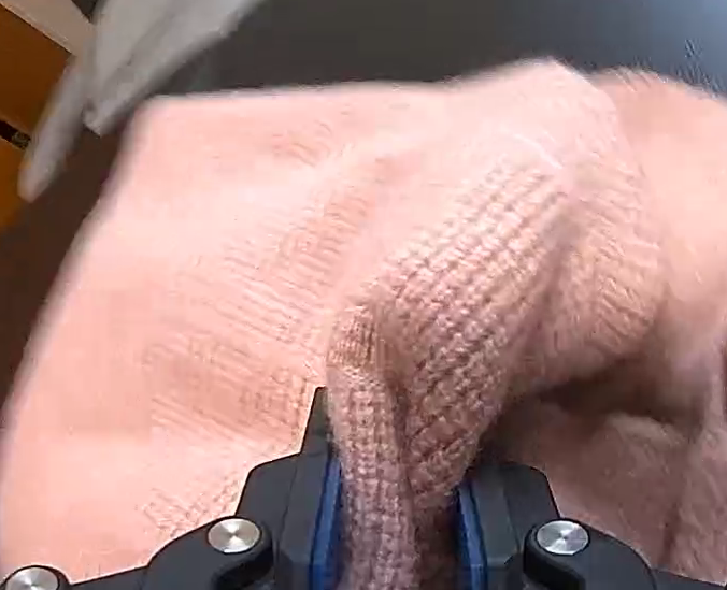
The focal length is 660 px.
Prompt: What's the depth of the surface at column 13, row 327 in this frame?
Response: ~54.2 cm

Prompt: Depth of the surface at column 222, row 0 from the viewer?
Response: ~69.8 cm

Prompt: Could you estimate how far the surface at column 333, row 475 is from the camera?
Response: ~9.7 cm

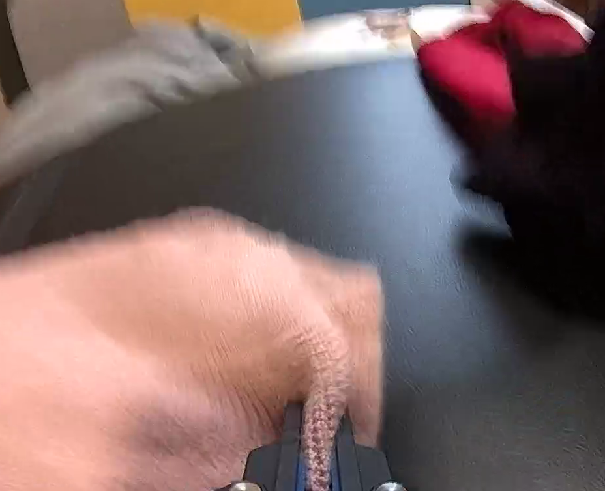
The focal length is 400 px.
Prompt: What's the depth of the surface at column 85, row 49 in this frame?
Response: ~83.6 cm

Prompt: Depth of the surface at column 247, row 135 from the viewer?
Response: ~28.5 cm

Prompt: Could you estimate how far the surface at column 278, row 84 is from the camera?
Response: ~34.5 cm

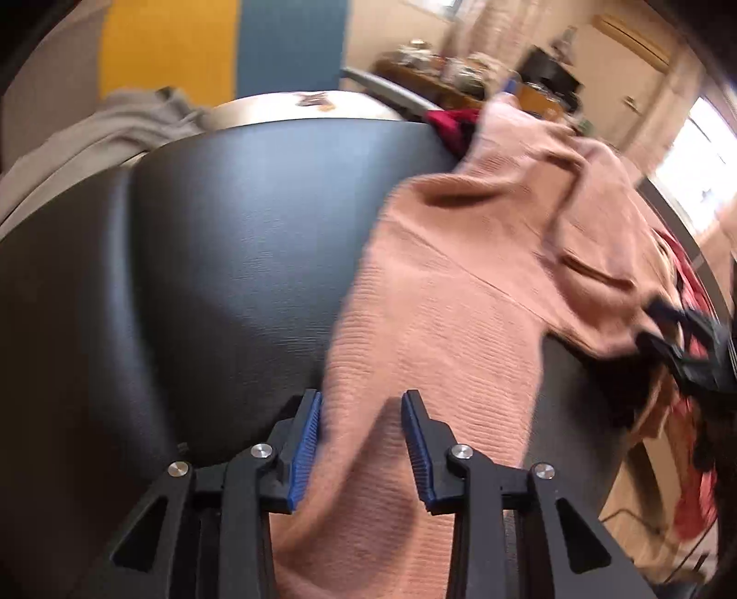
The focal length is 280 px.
Prompt: What's the depth of the surface at column 523, row 304 in this frame?
Response: ~19.1 cm

Prompt: Depth of the surface at column 438, row 381 from the viewer?
Response: ~13.7 cm

Prompt: Could you estimate how far the surface at column 286, row 428 is from the camera?
Response: ~8.9 cm

